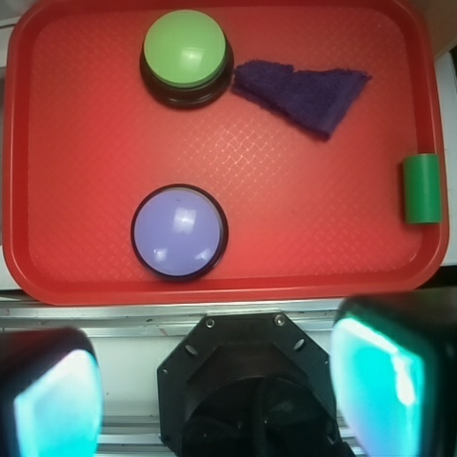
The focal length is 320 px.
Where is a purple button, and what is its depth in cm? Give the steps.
Pixel: (178, 229)
Edge pixels: (132, 232), (226, 232)
Size in the image = 226 - 132 = 94 px
Actual size: about 7.7 cm
Depth = focal length * actual size / size in the image = 320 * 7.7 / 94 = 26.2 cm
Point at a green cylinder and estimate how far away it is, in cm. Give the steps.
Pixel: (422, 188)
Edge pixels: (420, 154), (424, 223)
Size in the image = sqrt((424 - 420)^2 + (223 - 154)^2) = 69 px
Actual size: about 6.2 cm
Depth = focal length * actual size / size in the image = 320 * 6.2 / 69 = 28.8 cm
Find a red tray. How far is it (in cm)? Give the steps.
Pixel: (310, 228)
Edge pixels: (3, 152), (443, 152)
Size in the image = 443 - 3 = 440 px
Actual size: about 40.7 cm
Depth = focal length * actual size / size in the image = 320 * 40.7 / 440 = 29.6 cm
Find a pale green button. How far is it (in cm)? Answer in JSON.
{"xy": [184, 49], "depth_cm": 26.1}
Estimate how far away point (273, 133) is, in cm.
29.5
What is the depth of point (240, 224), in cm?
29.1
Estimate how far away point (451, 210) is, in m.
0.295
